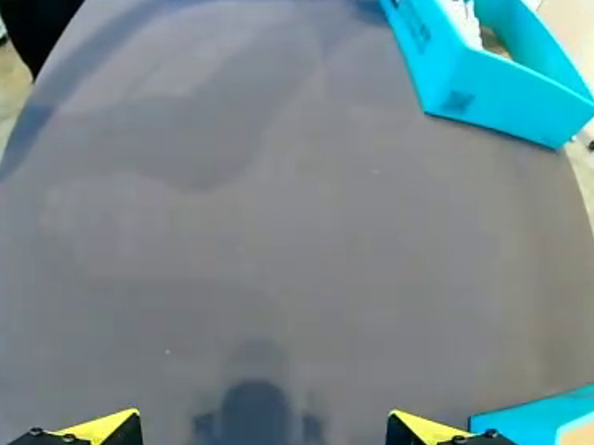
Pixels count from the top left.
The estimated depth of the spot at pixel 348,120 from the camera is 44.1 cm.
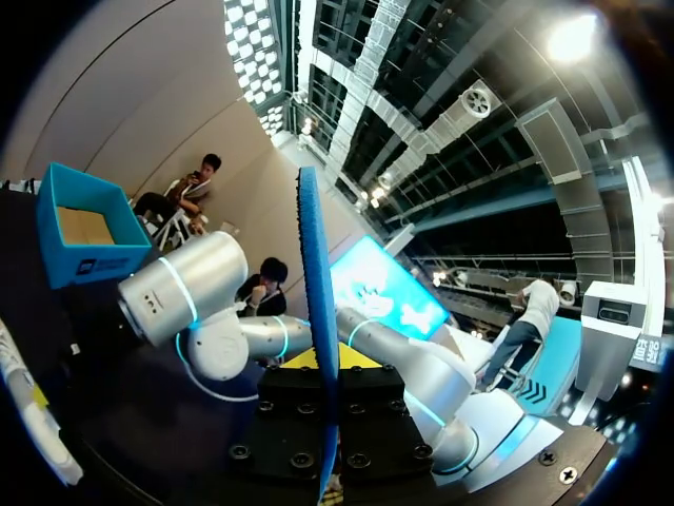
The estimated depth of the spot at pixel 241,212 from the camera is 222.0 cm.
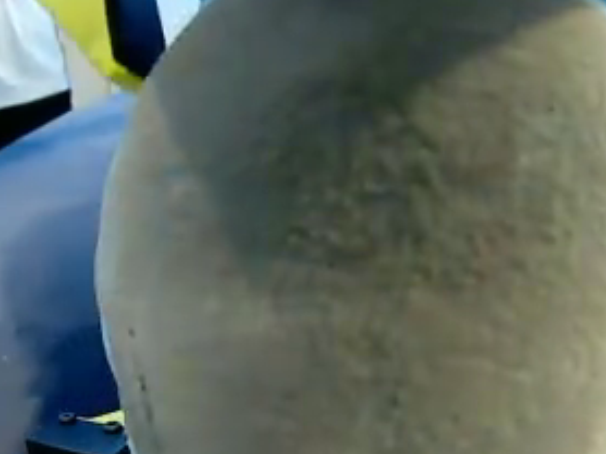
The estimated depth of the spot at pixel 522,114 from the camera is 4.2 cm.
